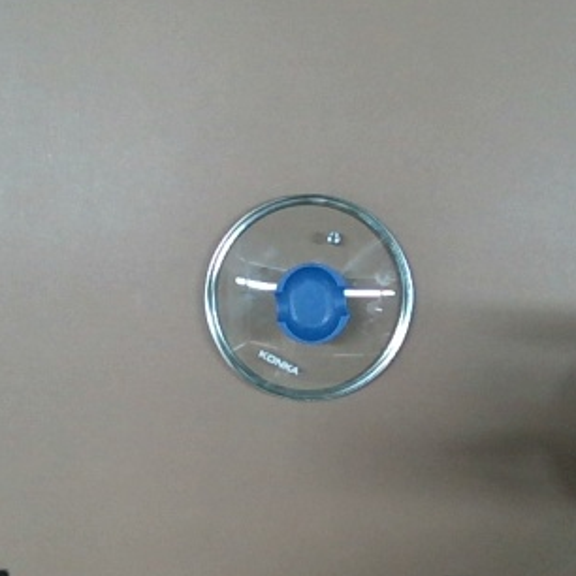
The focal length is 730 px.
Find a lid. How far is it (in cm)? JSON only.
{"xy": [307, 287], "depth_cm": 55.8}
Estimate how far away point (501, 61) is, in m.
0.595
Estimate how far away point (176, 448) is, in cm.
63.1
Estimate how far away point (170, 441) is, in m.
0.630
